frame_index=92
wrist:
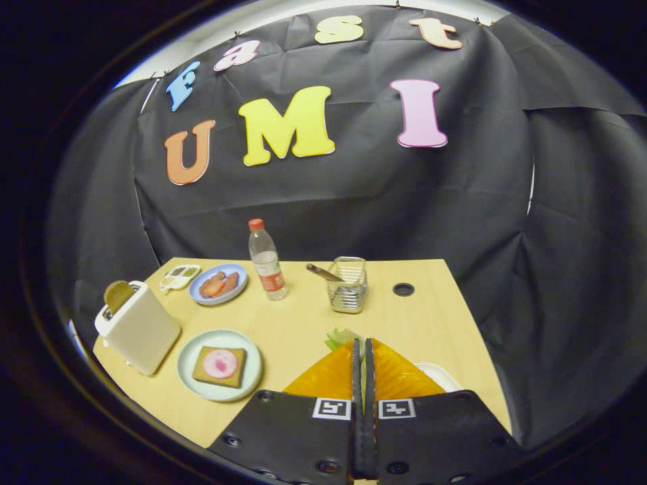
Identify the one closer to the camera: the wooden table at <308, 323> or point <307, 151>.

Closer: the wooden table at <308, 323>

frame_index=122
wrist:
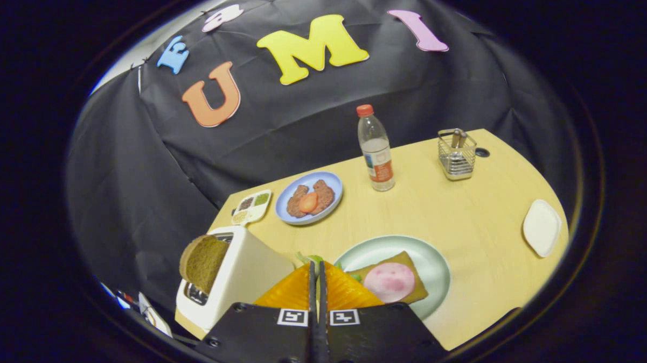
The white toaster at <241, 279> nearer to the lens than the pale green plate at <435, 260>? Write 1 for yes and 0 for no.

1

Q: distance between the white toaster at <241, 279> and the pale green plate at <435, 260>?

Looks like 30.5 cm.

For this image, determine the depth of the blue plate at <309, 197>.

Its depth is about 49.3 cm.

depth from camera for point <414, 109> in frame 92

54.1 cm from the camera.

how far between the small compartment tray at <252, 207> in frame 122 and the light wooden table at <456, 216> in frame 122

Estimated: 62.5 cm.

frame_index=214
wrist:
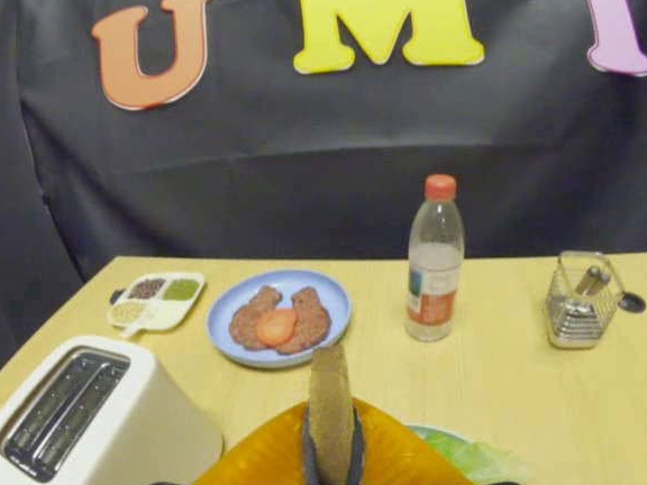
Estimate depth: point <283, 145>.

About 73.0 cm from the camera.

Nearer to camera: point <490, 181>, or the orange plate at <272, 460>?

Should be the orange plate at <272, 460>.

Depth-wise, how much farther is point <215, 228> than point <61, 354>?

Point <215, 228> is farther by 59.8 cm.

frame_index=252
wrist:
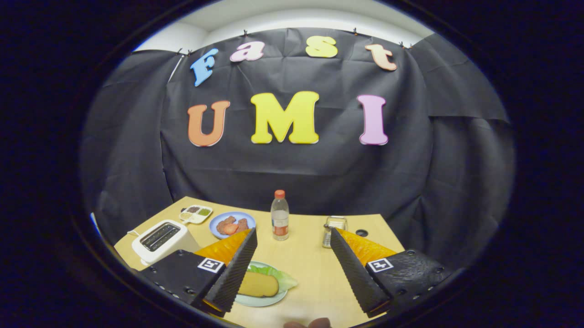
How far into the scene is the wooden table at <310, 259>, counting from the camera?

39.6 cm.

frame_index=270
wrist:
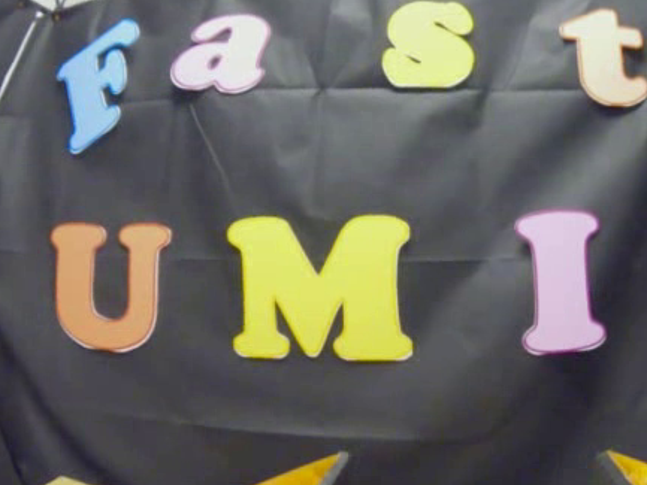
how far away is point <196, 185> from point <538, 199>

It comes to 72.2 cm.

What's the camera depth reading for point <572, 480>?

Roughly 79.0 cm.

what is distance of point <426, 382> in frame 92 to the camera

I'd say 7.3 cm.

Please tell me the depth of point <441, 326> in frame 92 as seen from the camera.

Depth: 36.5 cm.

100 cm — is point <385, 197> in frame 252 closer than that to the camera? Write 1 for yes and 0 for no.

1

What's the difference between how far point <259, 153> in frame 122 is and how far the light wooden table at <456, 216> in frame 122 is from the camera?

Around 50.3 cm, I think.

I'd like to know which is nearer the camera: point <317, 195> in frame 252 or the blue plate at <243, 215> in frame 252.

The blue plate at <243, 215> in frame 252 is closer to the camera.

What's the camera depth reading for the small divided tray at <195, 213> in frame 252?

Roughly 59.8 cm from the viewpoint.

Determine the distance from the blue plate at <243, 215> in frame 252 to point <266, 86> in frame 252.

roughly 80.3 cm

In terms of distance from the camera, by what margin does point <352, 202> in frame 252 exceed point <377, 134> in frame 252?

Just about 12.8 cm.

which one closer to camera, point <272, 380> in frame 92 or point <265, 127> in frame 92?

Point <272, 380> in frame 92 is in front.

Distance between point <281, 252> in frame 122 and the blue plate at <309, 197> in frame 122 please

That's roughly 19.1 cm.

